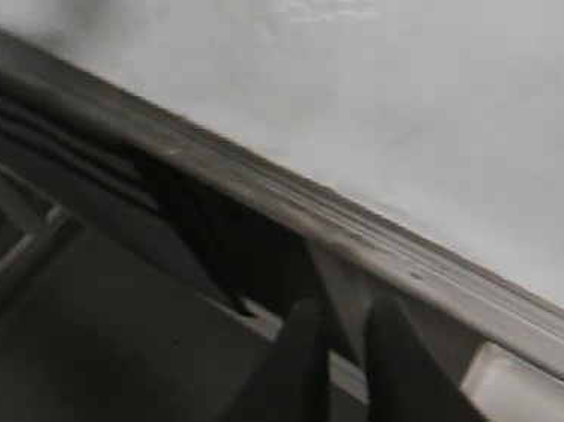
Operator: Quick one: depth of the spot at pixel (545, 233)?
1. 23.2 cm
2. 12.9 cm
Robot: 1
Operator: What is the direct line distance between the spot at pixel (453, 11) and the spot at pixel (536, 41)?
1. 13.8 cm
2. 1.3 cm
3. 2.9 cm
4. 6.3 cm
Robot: 3
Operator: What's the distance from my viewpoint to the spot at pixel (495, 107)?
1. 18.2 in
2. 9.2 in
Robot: 2
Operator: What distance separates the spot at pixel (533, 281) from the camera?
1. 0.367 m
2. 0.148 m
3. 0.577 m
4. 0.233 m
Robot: 4
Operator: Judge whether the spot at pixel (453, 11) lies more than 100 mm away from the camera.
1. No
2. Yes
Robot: 2
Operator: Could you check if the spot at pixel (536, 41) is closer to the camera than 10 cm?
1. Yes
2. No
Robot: 2
